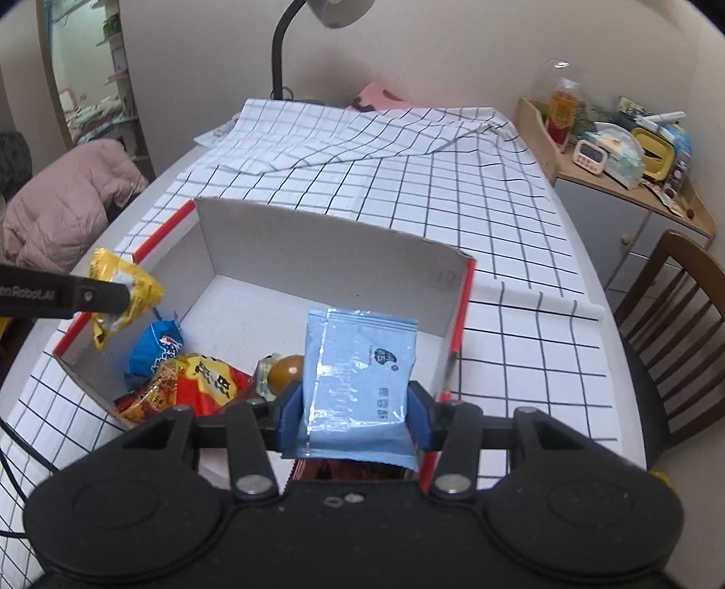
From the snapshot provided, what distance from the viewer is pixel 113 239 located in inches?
17.49

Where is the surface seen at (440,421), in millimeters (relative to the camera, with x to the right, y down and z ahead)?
(26, 34, 96)

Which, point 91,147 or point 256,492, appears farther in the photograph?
point 91,147

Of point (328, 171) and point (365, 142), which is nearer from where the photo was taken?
point (328, 171)

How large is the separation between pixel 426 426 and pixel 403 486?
1.70 inches

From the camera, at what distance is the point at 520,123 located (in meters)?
0.724

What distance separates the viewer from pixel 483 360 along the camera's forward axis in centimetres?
31.8

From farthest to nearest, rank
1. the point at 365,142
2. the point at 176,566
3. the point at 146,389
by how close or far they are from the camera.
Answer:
the point at 365,142 > the point at 146,389 > the point at 176,566

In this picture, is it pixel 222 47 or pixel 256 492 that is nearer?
pixel 256 492

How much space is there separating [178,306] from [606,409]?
47.6 cm

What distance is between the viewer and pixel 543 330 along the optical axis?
340mm

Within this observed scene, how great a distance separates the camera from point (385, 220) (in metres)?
0.462

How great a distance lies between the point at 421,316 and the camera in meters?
0.323

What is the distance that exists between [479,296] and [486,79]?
2.413 feet

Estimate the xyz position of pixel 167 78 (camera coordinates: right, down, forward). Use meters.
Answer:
(-0.621, -0.768, 0.801)

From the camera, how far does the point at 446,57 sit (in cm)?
69.2

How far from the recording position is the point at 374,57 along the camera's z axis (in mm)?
733

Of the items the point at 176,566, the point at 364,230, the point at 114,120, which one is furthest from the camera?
the point at 114,120

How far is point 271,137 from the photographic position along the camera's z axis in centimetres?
65.5

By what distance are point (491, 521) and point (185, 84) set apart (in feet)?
4.053

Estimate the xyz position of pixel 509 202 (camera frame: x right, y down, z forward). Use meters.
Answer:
(0.266, -0.181, 0.512)

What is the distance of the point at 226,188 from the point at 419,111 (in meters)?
0.490

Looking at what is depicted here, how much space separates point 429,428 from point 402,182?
1.667ft
